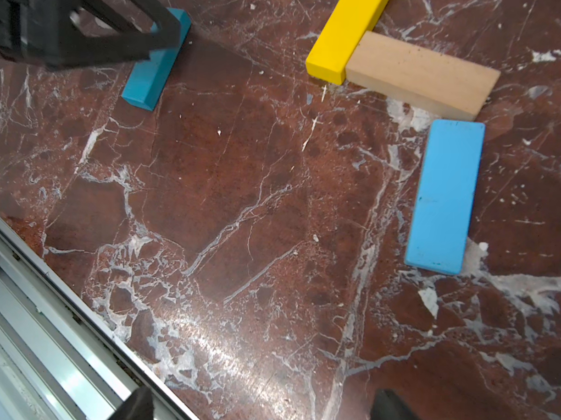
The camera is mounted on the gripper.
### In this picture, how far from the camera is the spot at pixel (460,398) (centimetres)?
17.7cm.

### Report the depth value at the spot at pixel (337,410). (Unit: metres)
0.190m.

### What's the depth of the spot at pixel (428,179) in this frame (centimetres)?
19.8cm.

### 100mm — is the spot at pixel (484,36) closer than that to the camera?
No.

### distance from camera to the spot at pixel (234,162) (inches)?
9.9in.

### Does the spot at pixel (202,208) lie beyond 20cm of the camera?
Yes.

